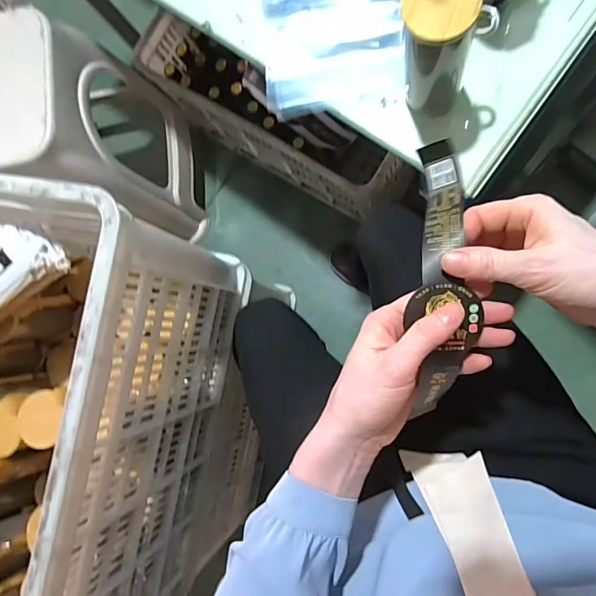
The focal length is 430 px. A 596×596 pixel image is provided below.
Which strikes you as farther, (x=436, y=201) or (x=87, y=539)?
(x=87, y=539)

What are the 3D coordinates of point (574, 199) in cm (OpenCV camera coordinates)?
(67.2, -23.8, 98.8)

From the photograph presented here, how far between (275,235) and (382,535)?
2.748 feet

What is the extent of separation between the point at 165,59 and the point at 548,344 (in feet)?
3.71

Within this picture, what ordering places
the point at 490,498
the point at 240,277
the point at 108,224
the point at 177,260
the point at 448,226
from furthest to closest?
the point at 240,277
the point at 177,260
the point at 108,224
the point at 490,498
the point at 448,226

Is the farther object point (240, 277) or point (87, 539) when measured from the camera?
point (240, 277)

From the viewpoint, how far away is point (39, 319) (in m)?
0.69

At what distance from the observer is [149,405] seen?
0.59 m

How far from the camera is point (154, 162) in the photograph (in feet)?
4.25

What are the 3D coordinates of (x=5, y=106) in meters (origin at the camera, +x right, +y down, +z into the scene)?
(-0.503, -0.334, 0.808)

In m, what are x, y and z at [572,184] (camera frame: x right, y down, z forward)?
(0.660, -0.274, 0.980)

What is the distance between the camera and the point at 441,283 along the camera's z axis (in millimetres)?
307

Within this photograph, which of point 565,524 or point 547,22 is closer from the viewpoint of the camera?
point 565,524

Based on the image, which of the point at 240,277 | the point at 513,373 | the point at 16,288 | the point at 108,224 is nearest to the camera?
the point at 108,224

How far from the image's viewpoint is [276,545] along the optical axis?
0.31 metres

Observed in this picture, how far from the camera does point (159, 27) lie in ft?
3.02

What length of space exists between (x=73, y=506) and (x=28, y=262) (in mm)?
274

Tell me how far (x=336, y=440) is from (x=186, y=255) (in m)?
0.45

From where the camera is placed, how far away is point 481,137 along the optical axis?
18.11 inches

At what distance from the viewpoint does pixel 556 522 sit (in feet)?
1.06

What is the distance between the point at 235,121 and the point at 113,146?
20.92 inches

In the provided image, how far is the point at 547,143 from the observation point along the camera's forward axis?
68.2cm

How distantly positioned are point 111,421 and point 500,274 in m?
0.44
